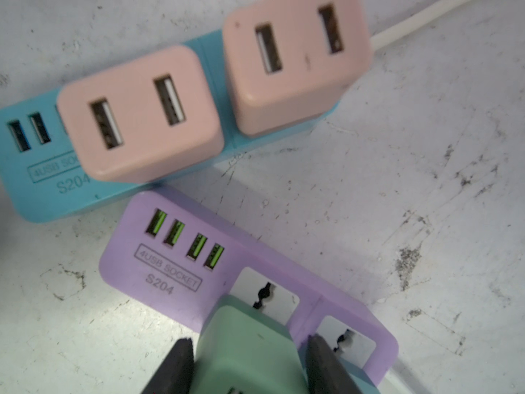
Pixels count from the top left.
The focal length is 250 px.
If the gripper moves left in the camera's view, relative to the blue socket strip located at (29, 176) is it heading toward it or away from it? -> toward it
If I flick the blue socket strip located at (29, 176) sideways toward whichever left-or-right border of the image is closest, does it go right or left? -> left
